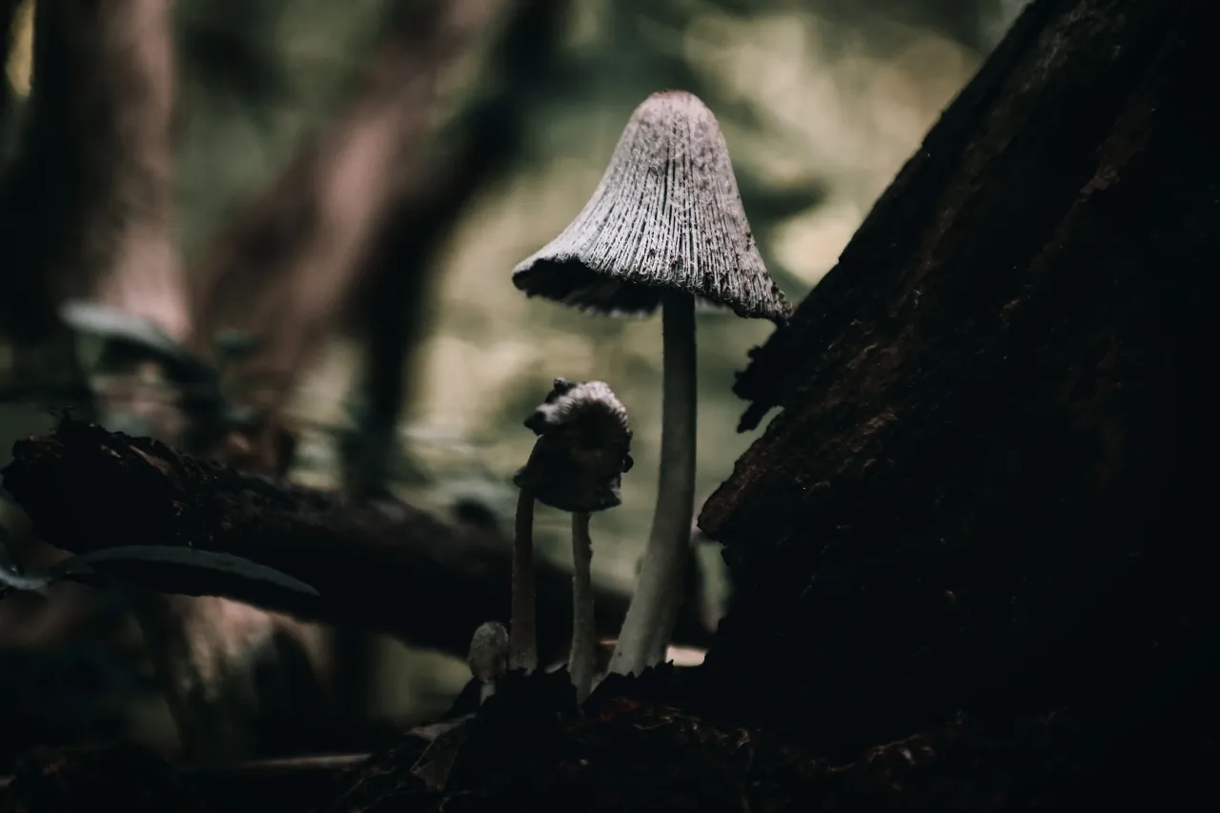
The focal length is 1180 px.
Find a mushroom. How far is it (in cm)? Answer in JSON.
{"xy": [644, 271], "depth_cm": 16.6}
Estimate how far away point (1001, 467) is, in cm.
16.1
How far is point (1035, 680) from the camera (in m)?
0.16
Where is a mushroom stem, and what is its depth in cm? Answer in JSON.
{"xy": [669, 500], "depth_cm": 18.7}
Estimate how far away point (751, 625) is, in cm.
16.9
